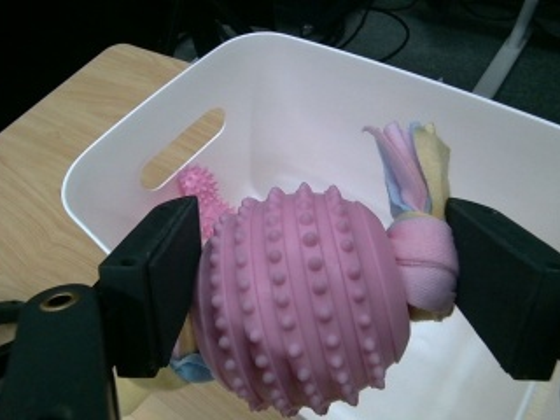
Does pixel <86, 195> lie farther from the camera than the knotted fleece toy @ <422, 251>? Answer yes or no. yes
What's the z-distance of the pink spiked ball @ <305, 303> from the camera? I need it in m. about 0.069 m
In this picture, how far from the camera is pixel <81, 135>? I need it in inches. about 18.2 in
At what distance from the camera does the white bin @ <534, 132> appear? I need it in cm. about 19.2 cm
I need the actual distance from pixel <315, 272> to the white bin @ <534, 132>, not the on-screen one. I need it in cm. about 18.2 cm
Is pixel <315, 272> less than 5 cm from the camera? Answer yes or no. no
